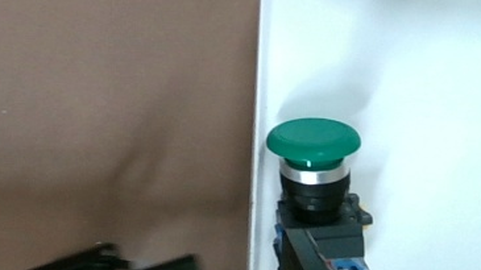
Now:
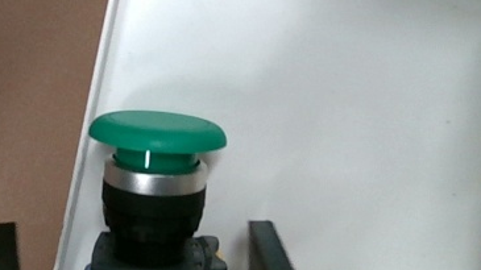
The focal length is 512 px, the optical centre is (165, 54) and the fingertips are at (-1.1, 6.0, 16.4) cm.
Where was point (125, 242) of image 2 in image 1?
[299, 211]
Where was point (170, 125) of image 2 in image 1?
[322, 139]
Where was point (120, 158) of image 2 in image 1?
[290, 161]
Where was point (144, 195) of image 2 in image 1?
[309, 184]
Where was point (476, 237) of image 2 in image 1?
out of view
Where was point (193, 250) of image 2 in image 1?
[345, 207]
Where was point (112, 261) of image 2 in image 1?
[293, 222]
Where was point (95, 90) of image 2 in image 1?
[260, 108]
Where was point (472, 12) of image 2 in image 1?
out of view
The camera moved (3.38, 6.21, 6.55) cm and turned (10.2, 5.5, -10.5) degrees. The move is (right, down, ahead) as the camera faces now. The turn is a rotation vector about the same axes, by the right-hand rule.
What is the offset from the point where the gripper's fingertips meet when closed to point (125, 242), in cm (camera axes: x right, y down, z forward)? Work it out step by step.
Match in image 1: (299, 211)
Lens distortion: small
Corrected for the turn = (299, 211) rotated by (-10.2, -5.5, 10.5) degrees = (215, 333)
Shift in y = 333 − 242 = 91 px
Pixels from centre = 333 − 54 = 279 px
Depth = (focal length × move down − pixels from centre × move ahead) / shift = (512 × 6.21 − 279 × 6.55) / 91 = (3179.52 − 1827.45) / 91 = 1352.07 / 91 = 14.9 cm
Right of the camera = (x − centre x) × depth / focal length = (125 − 165) × 14.9 / 512 = -1.2 cm
Down from the camera = (y − centre y) × depth / focal length = (242 − 54) × 14.9 / 512 = 5.5 cm
Offset = (right, down, depth) − fingertips = (-1.2, 5.5, 14.9) − (-1.1, 6.0, 16.4) = (-0.1, -0.5, -1.5) cm
Between the fingers? yes
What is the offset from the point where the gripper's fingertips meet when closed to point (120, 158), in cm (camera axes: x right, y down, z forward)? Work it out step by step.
Match in image 1: (290, 161)
Lens distortion: small
Corrected for the turn = (290, 161) rotated by (-10.2, -5.5, 10.5) degrees = (214, 276)
Shift in y = 276 − 158 = 118 px
Pixels from centre = 276 − 54 = 222 px
Depth = (focal length × move down − pixels from centre × move ahead) / shift = (512 × 6.21 − 222 × 6.55) / 118 = (3179.52 − 1454.1) / 118 = 1725.42 / 118 = 14.6 cm
Right of the camera = (x − centre x) × depth / focal length = (120 − 165) × 14.6 / 512 = -1.3 cm
Down from the camera = (y − centre y) × depth / focal length = (158 − 54) × 14.6 / 512 = 3.0 cm
Offset = (right, down, depth) − fingertips = (-1.3, 3.0, 14.6) − (-1.1, 6.0, 16.4) = (-0.2, -3.0, -1.8) cm
Between the fingers? no
